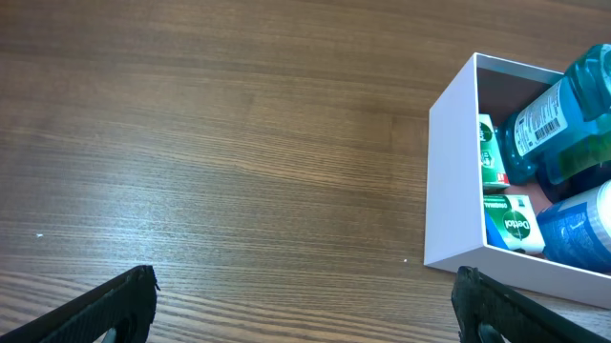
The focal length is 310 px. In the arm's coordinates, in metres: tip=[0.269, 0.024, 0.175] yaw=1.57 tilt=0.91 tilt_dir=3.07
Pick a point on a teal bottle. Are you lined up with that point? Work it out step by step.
Teal bottle: at (555, 134)
Spot straight below the gripper: (283, 307)
Gap right in the image: about 0.232 m
Gap up in the image: about 0.140 m
Image right, in the arm's axes = (cos(yaw), sin(yaw)) = (cos(1.57), sin(1.57)) = (0.001, 1.000)
Image up, in the arm's axes = (-sin(yaw), cos(yaw)) = (-1.000, 0.001)
Move = gap right * image right + gap up * image up = 0.232 * (0.001, 1.000) + 0.140 * (-1.000, 0.001) = (-0.140, 0.232) m
New position = tip + move = (0.269, 0.024) + (-0.140, 0.232) = (0.129, 0.256) m
Distance to move = sqrt((-0.140)^2 + 0.232^2) = 0.271 m
Lined up (within 0.02 m)? 0.271 >= 0.02, so no
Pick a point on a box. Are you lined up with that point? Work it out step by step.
Box: at (495, 180)
Spot straight below the gripper: (283, 307)
Gap right in the image: about 0.207 m
Gap up in the image: about 0.119 m
Image right, in the arm's axes = (cos(yaw), sin(yaw)) = (cos(1.57), sin(1.57)) = (0.001, 1.000)
Image up, in the arm's axes = (-sin(yaw), cos(yaw)) = (-1.000, 0.001)
Move = gap right * image right + gap up * image up = 0.207 * (0.001, 1.000) + 0.119 * (-1.000, 0.001) = (-0.119, 0.207) m
New position = tip + move = (0.269, 0.024) + (-0.119, 0.207) = (0.150, 0.231) m
Distance to move = sqrt((-0.119)^2 + 0.207^2) = 0.239 m
Lined up (within 0.02 m)? 0.239 >= 0.02, so no
